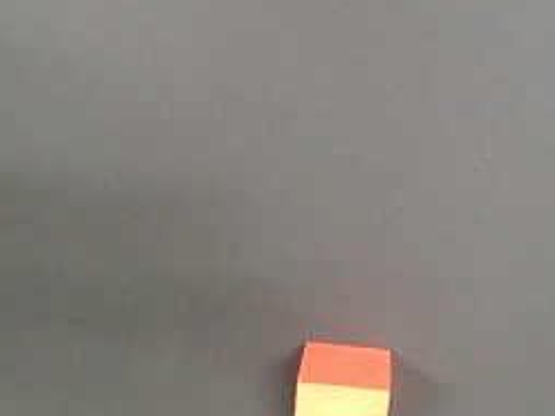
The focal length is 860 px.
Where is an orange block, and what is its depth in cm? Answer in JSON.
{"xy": [344, 379], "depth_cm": 56.0}
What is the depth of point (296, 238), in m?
0.59
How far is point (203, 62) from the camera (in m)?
0.57
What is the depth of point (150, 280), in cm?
60.8
